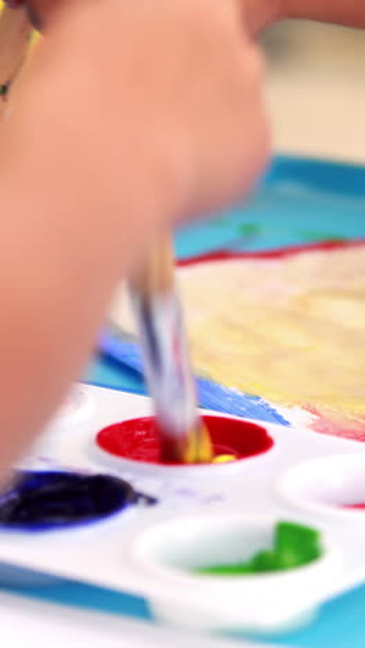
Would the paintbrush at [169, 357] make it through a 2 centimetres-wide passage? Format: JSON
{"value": true}
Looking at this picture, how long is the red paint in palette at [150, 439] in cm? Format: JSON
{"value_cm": 3.7}
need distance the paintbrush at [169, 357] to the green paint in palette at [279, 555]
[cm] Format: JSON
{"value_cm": 4.5}
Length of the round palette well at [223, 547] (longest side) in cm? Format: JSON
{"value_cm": 3.5}
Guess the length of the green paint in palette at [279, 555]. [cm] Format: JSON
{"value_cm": 2.3}
